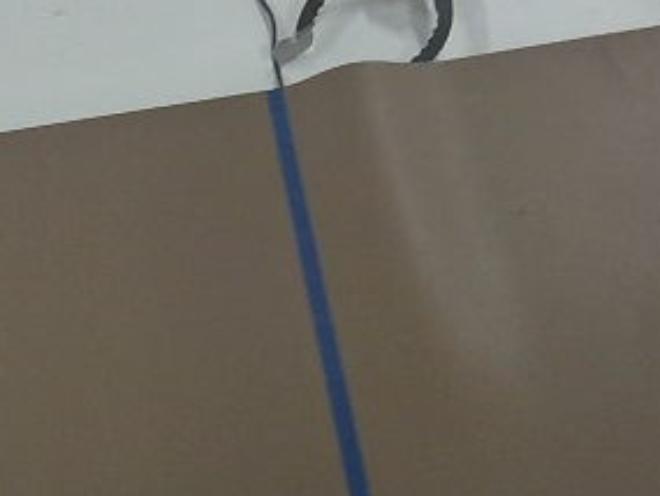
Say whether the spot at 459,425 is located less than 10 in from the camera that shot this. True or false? False.
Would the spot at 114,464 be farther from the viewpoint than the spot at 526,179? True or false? False.
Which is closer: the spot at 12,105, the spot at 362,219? The spot at 362,219.
